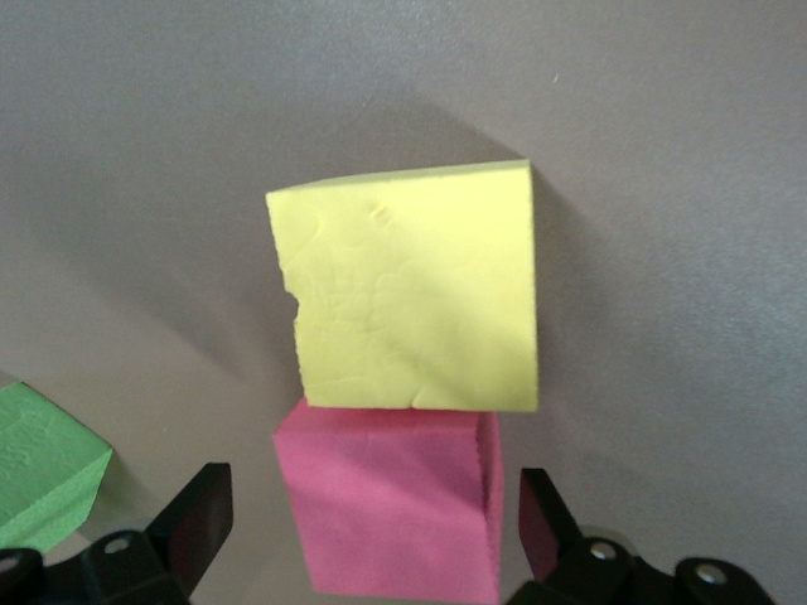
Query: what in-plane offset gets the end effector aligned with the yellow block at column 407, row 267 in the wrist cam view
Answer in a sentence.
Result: Shift it 1.1 cm right and 7.6 cm up.
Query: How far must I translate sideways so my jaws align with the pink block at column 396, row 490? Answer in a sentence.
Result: It's 0.7 cm right.
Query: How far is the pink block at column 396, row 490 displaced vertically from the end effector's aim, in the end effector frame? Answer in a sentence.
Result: Offset is 1.3 cm up.
